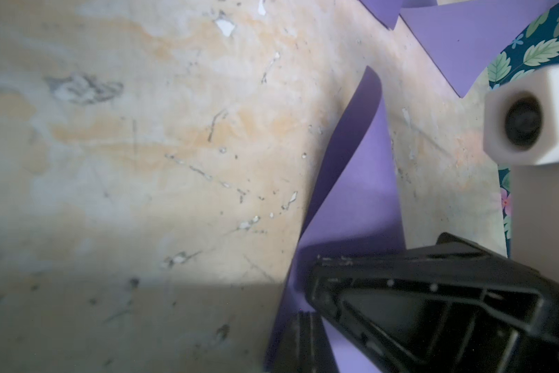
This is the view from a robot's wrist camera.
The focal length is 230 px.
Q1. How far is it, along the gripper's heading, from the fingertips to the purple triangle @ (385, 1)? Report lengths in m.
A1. 0.153

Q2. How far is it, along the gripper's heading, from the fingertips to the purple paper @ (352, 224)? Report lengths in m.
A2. 0.032

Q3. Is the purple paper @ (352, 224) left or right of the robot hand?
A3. right

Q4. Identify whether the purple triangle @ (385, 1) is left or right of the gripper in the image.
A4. right

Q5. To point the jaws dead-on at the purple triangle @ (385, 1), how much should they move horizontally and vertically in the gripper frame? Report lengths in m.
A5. right: 0.057 / up: 0.128

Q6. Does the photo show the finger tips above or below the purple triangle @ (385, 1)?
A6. below

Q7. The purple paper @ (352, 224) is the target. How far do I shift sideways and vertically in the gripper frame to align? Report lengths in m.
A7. right: 0.021 / up: 0.023

